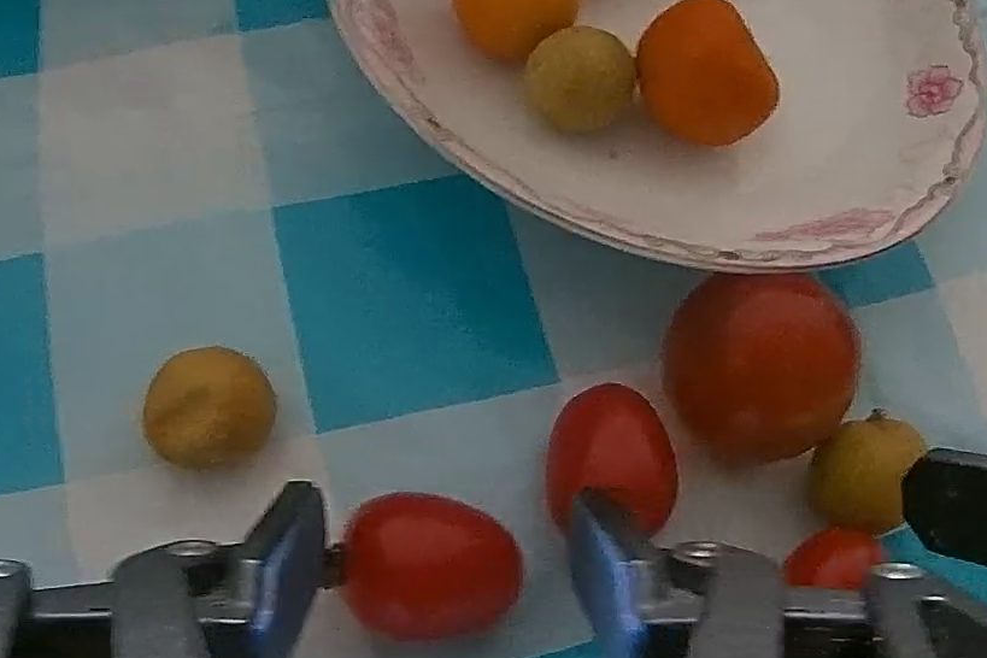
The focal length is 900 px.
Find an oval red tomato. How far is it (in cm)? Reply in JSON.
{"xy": [427, 569], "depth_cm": 14.6}
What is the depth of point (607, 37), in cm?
20.5
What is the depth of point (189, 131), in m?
0.219
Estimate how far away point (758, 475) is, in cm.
19.6
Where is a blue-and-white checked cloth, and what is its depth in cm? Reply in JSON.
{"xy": [71, 128], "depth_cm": 21.6}
